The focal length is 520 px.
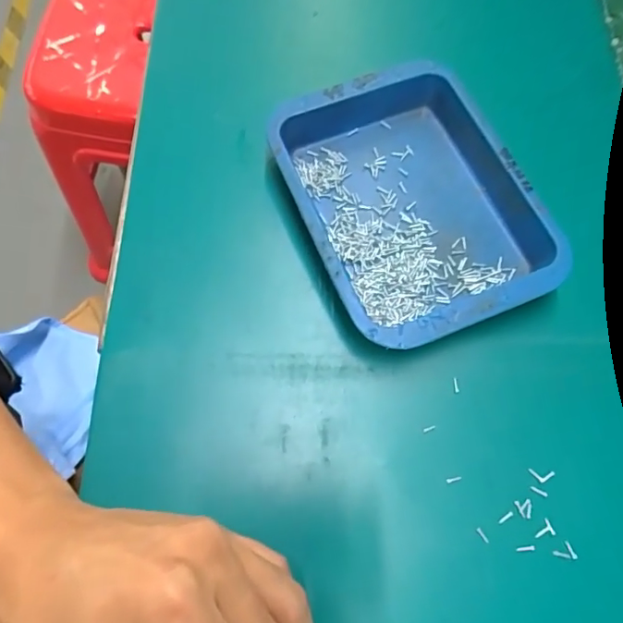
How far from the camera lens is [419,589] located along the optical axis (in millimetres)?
235

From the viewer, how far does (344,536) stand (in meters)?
0.24

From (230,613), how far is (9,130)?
131.0 centimetres

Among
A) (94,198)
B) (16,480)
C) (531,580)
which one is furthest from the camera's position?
(94,198)

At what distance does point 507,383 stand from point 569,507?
63 millimetres

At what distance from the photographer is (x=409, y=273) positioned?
0.915 ft

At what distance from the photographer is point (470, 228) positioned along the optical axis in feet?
0.95

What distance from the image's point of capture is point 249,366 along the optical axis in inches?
10.55

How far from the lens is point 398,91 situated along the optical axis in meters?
0.31

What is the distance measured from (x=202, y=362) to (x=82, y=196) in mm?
617

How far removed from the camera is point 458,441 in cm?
25.5

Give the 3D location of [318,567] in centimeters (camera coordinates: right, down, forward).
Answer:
(0.3, 11.8, 24.1)

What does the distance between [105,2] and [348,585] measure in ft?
2.56

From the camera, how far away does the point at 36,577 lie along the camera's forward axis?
0.18m

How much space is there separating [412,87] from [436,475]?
219 millimetres

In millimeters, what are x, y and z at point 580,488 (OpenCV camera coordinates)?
(129, 85, 249)

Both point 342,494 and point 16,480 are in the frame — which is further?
point 342,494

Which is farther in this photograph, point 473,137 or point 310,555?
point 473,137

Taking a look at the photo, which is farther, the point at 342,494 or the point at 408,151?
the point at 408,151

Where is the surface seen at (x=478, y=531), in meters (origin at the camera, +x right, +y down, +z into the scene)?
(0.078, 0.102, 0.242)

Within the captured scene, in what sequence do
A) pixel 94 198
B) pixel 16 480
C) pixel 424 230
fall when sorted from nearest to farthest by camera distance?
1. pixel 16 480
2. pixel 424 230
3. pixel 94 198

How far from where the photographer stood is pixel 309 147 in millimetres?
310

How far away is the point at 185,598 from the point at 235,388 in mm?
110
